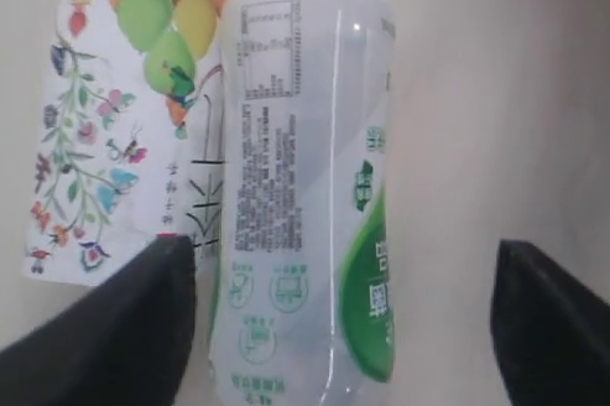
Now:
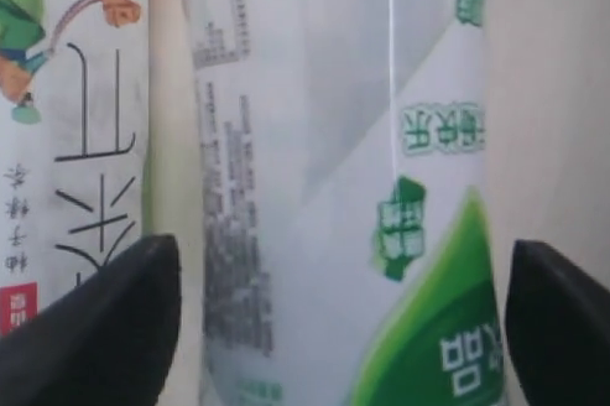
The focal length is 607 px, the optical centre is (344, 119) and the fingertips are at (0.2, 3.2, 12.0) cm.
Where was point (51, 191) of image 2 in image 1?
[187, 179]
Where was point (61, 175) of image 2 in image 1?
[193, 171]
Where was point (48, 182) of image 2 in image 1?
[187, 174]
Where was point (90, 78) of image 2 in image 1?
[212, 115]
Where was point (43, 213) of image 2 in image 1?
[183, 192]
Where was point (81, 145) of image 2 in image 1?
[203, 154]
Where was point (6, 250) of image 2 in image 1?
[163, 212]
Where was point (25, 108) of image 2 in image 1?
[181, 130]
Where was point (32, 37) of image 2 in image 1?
[189, 90]
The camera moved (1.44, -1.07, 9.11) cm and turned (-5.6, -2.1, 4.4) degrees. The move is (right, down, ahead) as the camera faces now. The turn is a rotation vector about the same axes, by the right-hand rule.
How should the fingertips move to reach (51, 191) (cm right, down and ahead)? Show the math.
Same point in image 1: (187, 179)
Lens distortion: small
With the camera's turn undone = (187, 179) rotated by (5.6, 2.1, -4.4) degrees = (214, 130)
Disparity in x = 214 - 51 = 163 px
Pixels from centre = 214 - 344 = -130 px
Depth = (focal length * move right - pixels from centre * move ahead) / disparity = (607 * 1.44 - (-130) * 9.11) / 163 = (874.08 - (-1184.3)) / 163 = 2058.38 / 163 = 12.6 cm
Right of the camera = (x - centre x) * depth / focal length = (51 - 344) * 12.6 / 607 = -6.1 cm
Down from the camera = (y - centre y) * depth / focal length = (191 - 119) * 12.6 / 607 = 1.5 cm
Offset = (right, down, depth) - fingertips = (-6.1, 1.5, 12.6) - (0.2, 3.2, 12.0) = (-6.3, -1.7, 0.6) cm
Between the fingers? no
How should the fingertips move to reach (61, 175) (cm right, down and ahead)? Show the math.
Same point in image 1: (193, 171)
Lens distortion: small
With the camera's turn undone = (193, 171) rotated by (5.6, 2.1, -4.4) degrees = (219, 122)
Disparity in x = 219 - 61 = 158 px
Pixels from centre = 219 - 344 = -125 px
Depth = (focal length * move right - pixels from centre * move ahead) / disparity = (607 * 1.44 - (-125) * 9.11) / 158 = (874.08 - (-1138.75)) / 158 = 2012.83 / 158 = 12.7 cm
Right of the camera = (x - centre x) * depth / focal length = (61 - 344) * 12.7 / 607 = -5.9 cm
Down from the camera = (y - centre y) * depth / focal length = (175 - 119) * 12.7 / 607 = 1.2 cm
Offset = (right, down, depth) - fingertips = (-5.9, 1.2, 12.7) - (0.2, 3.2, 12.0) = (-6.1, -2.0, 0.7) cm
Between the fingers? no
